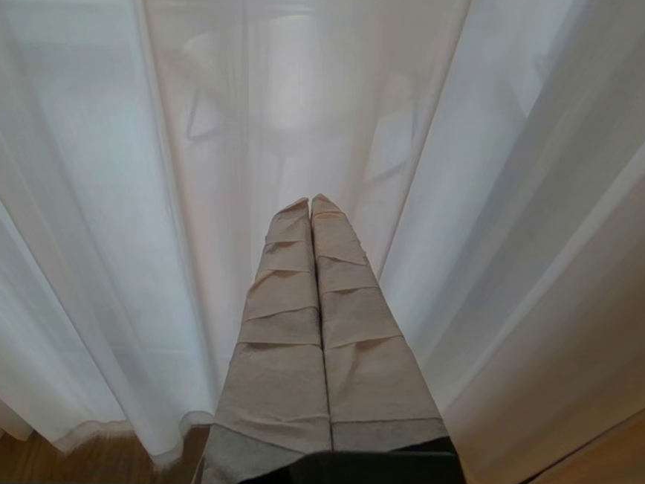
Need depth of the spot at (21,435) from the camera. 40.7 inches.
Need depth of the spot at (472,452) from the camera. 39.4 inches.
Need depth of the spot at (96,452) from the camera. 41.1 inches.
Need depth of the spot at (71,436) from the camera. 41.3 inches.
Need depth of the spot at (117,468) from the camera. 40.3 inches.
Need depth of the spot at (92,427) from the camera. 41.6 inches.
